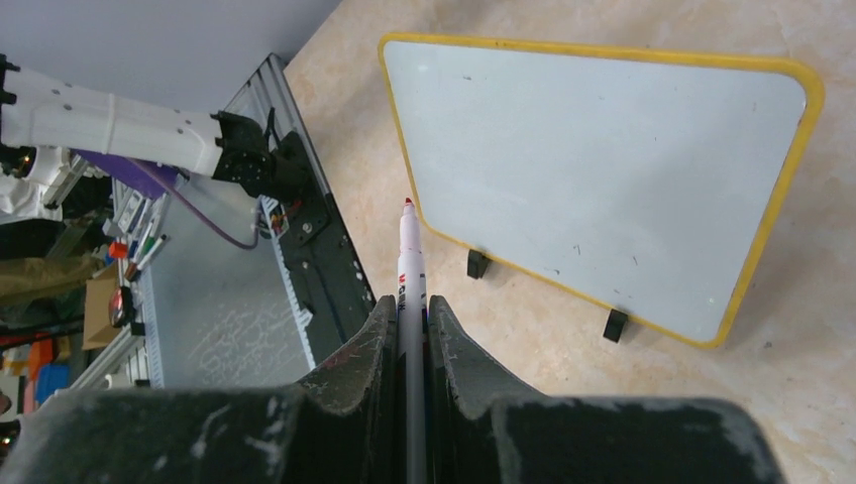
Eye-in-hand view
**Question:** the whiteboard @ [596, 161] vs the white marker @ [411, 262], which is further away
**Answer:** The whiteboard is the more distant one.

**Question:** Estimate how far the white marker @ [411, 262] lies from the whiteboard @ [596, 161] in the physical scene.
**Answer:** Around 0.188 m.

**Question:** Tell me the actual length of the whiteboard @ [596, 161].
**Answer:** 0.298 m, roughly.

